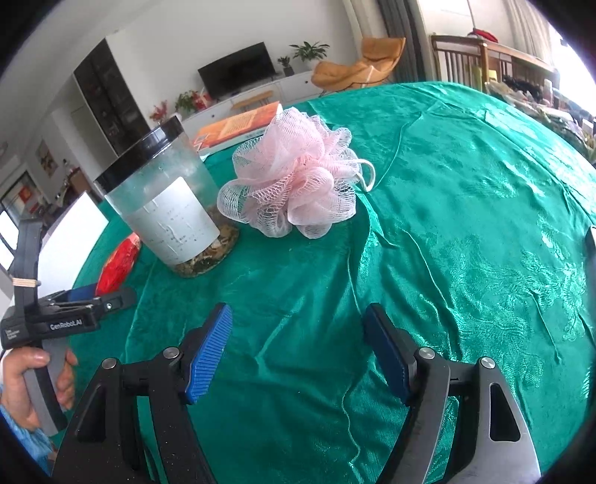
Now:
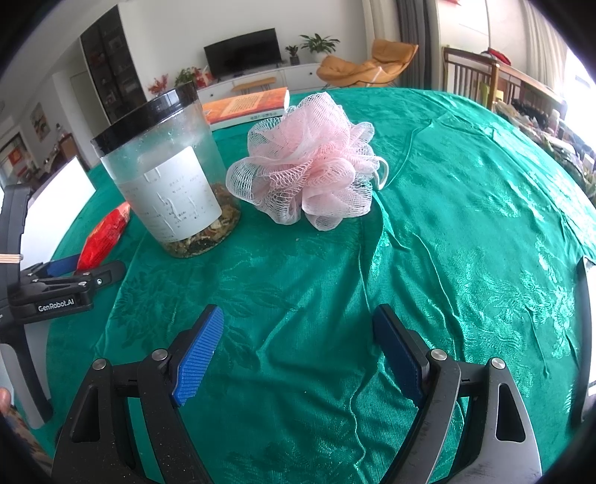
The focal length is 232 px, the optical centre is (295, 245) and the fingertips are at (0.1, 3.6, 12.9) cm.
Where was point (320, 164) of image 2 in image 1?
[301, 176]
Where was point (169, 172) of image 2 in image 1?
[165, 202]
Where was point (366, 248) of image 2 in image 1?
[355, 251]
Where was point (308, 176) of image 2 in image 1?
[291, 189]
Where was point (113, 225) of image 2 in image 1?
[126, 254]
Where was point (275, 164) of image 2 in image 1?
[258, 182]
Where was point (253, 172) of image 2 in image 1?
[239, 193]
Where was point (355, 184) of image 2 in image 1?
[339, 189]
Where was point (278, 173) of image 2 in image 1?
[260, 191]
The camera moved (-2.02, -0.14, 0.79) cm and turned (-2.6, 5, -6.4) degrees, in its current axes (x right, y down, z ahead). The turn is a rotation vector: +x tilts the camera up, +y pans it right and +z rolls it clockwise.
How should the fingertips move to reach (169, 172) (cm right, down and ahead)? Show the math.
Same point in image 1: (165, 202)
Lens distortion: significant, but it mostly cancels in the depth
Without the rotation = (165, 202) rotated by (2.6, -5, 6.4) degrees = (142, 172)
Shift in x = 142 − 169 = -27 px
Pixels from centre = 142 − 295 = -153 px
Depth = (focal length × move right − pixels from centre × move ahead) / shift = (232 × (-2.02) − (-153) × 0.79) / (-27) = (-468.64 − (-120.87)) / (-27) = -347.77 / (-27) = 12.9 cm
Right of the camera ≈ -8.2 cm
Down from the camera ≈ -4.8 cm
Offset = (right, down, depth) − fingertips = (-8.2, -4.8, 12.9) − (0.1, 3.6, 12.9) = (-8.3, -8.4, 0.0) cm
Would closing now pinch that exact spot? no
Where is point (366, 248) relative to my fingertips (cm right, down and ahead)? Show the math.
Same point in image 1: (355, 251)
Lens distortion: small
Without the rotation = (355, 251) rotated by (2.6, -5, 6.4) degrees = (333, 246)
Shift in x = 333 − 366 = -33 px
Pixels from centre = 333 − 295 = 38 px
Depth = (focal length × move right − pixels from centre × move ahead) / shift = (232 × (-2.02) − 38 × 0.79) / (-33) = (-468.64 − 30.02) / (-33) = -498.66 / (-33) = 15.1 cm
Right of the camera ≈ 4.8 cm
Down from the camera ≈ 0.2 cm
Offset = (right, down, depth) − fingertips = (4.8, 0.2, 15.1) − (0.1, 3.6, 12.9) = (4.7, -3.4, 2.2) cm
Would closing now pinch that exact spot? no
